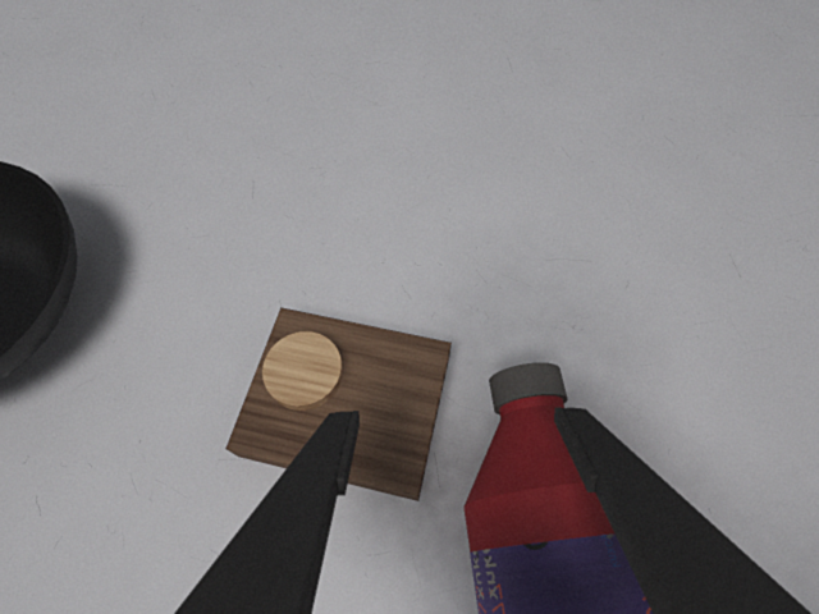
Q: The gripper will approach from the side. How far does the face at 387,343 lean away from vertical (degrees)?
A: 90
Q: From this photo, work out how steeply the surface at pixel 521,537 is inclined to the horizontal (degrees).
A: 35
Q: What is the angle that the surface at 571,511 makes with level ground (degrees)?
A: 4
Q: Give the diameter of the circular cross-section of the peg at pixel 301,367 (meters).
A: 0.035
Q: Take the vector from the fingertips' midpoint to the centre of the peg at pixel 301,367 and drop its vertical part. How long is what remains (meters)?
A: 0.074
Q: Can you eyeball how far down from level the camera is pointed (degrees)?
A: 63
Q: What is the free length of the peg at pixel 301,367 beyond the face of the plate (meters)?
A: 0.007
